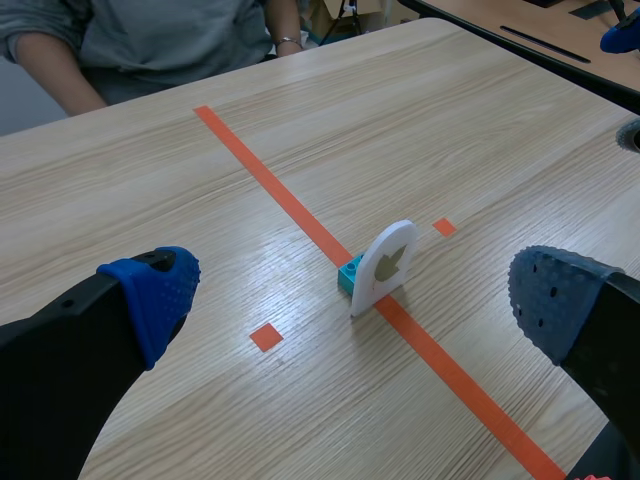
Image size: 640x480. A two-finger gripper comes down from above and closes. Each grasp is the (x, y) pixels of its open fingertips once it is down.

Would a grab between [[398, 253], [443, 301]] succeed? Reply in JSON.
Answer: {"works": false, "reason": "finger_hits_object"}

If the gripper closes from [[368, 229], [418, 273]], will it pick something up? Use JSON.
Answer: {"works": true}

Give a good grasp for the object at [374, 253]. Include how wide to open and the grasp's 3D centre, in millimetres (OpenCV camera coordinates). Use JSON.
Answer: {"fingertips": [[351, 250], [417, 265]], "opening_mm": 52, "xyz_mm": [47, 7, 306]}

